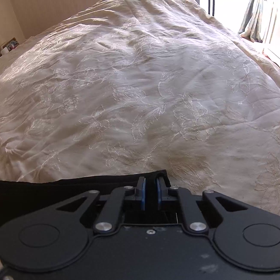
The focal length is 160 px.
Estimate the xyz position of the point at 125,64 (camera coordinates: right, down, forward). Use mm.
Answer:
(-38, -179, 355)

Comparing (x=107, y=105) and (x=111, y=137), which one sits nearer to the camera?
(x=111, y=137)

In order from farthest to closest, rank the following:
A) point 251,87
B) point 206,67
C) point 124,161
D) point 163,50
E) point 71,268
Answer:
point 163,50, point 206,67, point 251,87, point 124,161, point 71,268

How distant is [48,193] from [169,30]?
1.923 feet

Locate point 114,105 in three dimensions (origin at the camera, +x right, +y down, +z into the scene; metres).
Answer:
(-0.044, -0.060, 0.271)

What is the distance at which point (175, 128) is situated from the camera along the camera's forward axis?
0.225m

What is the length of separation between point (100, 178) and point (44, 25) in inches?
97.37

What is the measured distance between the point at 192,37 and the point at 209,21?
0.354 m

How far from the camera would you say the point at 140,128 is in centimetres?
23.8

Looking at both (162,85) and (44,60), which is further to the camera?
(44,60)

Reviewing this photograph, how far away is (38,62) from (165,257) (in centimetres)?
75.9

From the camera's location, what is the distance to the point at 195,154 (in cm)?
20.0

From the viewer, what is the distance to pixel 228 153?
0.189 m

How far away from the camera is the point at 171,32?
1.490ft

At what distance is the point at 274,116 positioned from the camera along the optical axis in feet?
0.643

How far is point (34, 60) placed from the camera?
0.586 meters

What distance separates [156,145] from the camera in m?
0.219

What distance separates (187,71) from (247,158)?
0.695ft

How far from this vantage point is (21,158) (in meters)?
0.257

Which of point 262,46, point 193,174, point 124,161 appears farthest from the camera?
point 262,46

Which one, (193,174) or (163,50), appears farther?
(163,50)

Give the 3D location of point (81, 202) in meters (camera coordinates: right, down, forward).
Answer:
(-0.033, 0.034, 0.080)

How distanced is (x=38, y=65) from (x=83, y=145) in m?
0.514
